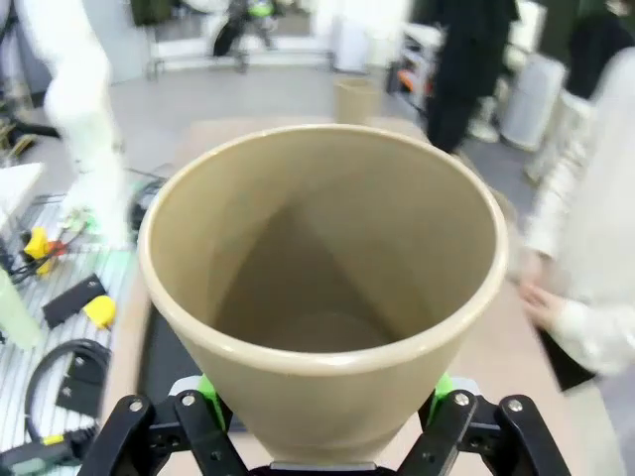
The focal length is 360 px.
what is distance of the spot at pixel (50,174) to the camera Looks like 2.20 m.
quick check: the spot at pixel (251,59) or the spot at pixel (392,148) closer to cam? The closer one is the spot at pixel (392,148).
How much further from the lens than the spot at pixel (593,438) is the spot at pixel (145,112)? 1.73 m, approximately.
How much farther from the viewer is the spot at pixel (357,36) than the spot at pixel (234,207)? Something like 3.24 m.
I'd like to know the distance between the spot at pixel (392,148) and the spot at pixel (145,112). Looks like 3.33 m.
